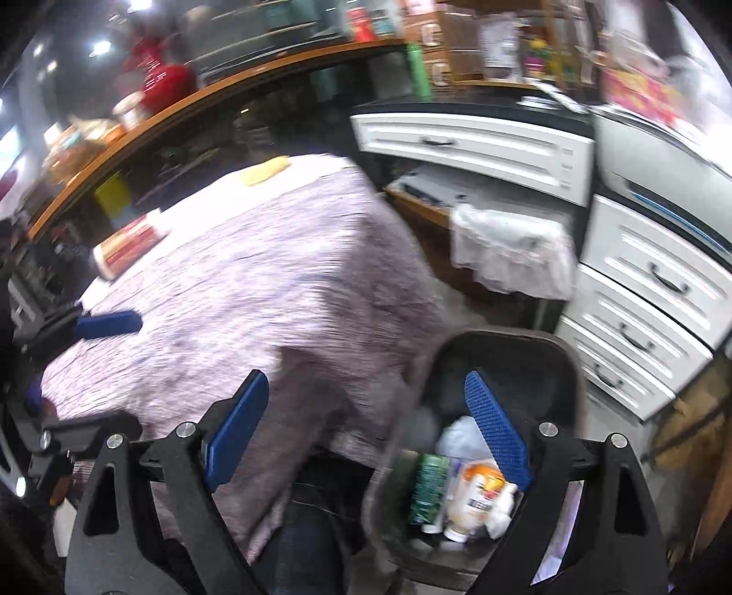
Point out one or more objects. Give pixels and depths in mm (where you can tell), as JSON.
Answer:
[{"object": "orange label", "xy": [476, 499]}, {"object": "green can", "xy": [428, 490]}, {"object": "red-and-white packet", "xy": [128, 249], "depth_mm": 400}]

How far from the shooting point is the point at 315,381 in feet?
0.669

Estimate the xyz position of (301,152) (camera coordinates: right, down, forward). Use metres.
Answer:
(-0.429, -0.956, 1.673)

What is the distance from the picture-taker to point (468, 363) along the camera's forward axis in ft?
1.248

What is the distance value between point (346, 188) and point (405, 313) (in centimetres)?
18.4

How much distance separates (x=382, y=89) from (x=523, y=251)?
1.172m

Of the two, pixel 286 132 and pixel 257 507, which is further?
pixel 286 132

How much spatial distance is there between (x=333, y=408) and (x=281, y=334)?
109 mm

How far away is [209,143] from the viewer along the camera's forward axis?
166.9 centimetres

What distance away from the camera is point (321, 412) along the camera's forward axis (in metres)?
0.240

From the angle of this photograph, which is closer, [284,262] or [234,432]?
[234,432]

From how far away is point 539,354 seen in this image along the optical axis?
0.314m

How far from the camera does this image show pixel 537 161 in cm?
46.3

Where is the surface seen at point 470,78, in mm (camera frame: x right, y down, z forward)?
(328, -686, 646)

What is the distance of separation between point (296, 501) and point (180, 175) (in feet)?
6.430

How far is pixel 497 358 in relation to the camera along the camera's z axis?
355 millimetres

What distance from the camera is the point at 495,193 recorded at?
0.738 meters

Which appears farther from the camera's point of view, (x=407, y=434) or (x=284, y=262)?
(x=407, y=434)
